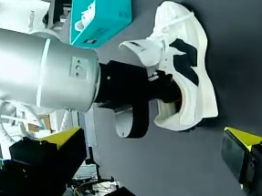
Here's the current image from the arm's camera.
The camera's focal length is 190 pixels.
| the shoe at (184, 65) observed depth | 347 millimeters. |
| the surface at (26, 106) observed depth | 251 millimeters. |
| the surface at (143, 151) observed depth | 628 millimeters. |
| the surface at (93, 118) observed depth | 1067 millimeters. |
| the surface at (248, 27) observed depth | 276 millimeters. |
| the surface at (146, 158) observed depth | 616 millimeters. |
